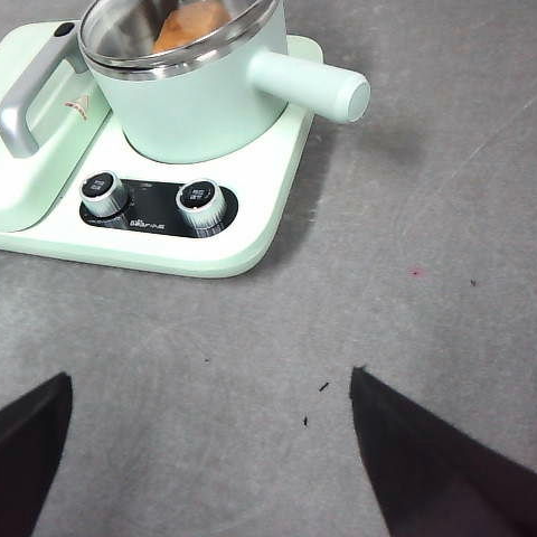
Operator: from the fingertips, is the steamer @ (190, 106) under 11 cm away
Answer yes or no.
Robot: No
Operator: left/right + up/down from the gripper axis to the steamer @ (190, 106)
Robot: Left: 1.4 cm, up: 4.9 cm
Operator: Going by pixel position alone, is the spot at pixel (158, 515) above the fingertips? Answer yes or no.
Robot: No
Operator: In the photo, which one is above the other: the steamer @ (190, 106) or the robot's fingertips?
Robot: The steamer @ (190, 106)
